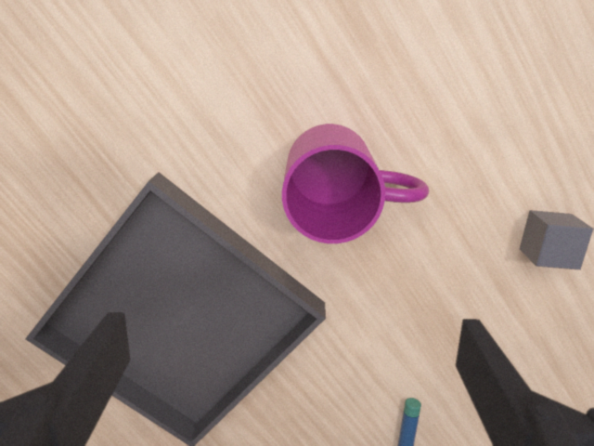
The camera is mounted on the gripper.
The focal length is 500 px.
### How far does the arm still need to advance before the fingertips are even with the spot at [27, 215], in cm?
~26.6 cm

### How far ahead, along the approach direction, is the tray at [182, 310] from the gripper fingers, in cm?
~26.0 cm

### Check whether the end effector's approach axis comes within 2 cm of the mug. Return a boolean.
false

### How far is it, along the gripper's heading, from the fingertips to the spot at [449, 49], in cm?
~26.1 cm

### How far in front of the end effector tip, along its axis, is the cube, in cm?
~22.3 cm

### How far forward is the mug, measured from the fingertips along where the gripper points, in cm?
~25.7 cm

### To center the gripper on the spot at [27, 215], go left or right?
left

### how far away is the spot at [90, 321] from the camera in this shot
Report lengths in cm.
~45.7 cm

